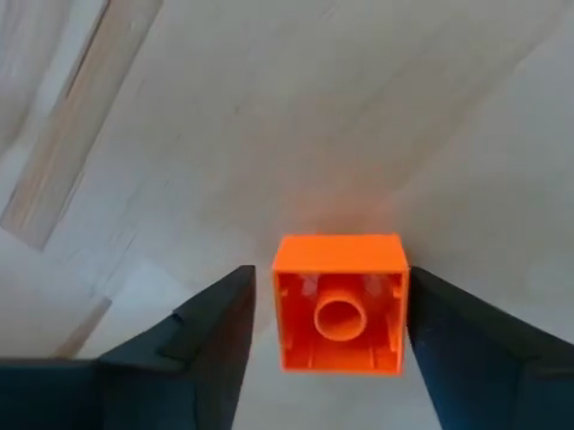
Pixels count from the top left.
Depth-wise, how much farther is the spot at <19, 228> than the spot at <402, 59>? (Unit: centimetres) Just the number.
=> 3.0
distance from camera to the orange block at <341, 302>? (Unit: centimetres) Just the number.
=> 9.6
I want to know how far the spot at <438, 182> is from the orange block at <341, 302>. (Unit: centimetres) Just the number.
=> 4.3
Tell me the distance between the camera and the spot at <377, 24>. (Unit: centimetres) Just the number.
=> 9.4
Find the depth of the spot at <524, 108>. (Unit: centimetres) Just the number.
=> 9.7
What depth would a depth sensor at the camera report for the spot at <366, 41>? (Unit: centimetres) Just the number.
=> 9.5
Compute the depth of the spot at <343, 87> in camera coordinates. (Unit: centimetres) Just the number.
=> 10.0
